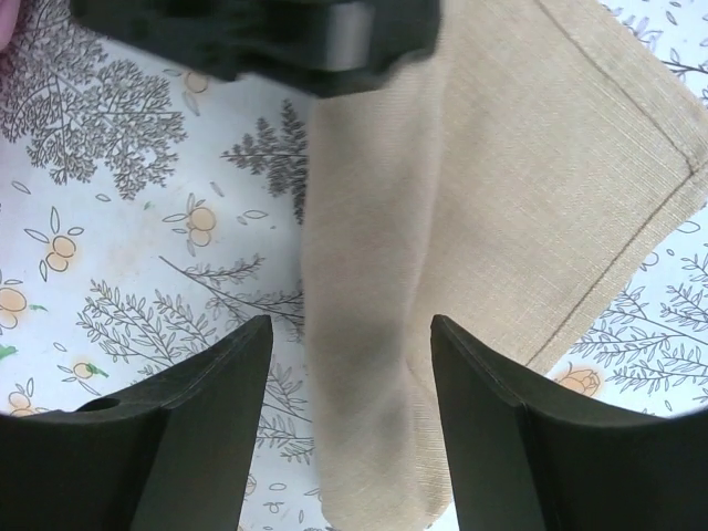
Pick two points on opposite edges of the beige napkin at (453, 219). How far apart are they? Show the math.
True span ~ 18.0 cm
Opposite edges: (313, 385), (618, 24)
Span in pixels = sqrt((618 - 313)**2 + (385 - 24)**2) = 473 px
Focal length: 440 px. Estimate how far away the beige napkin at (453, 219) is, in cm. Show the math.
Depth = focal length * true span / span in pixels = 440 * 18.0 / 473 = 16.7 cm
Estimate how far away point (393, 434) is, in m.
0.177
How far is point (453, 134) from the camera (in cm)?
16.9
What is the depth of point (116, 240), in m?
0.181
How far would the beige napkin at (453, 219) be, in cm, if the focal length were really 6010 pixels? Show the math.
Depth = focal length * true span / span in pixels = 6010 * 18.0 / 473 = 228.7 cm
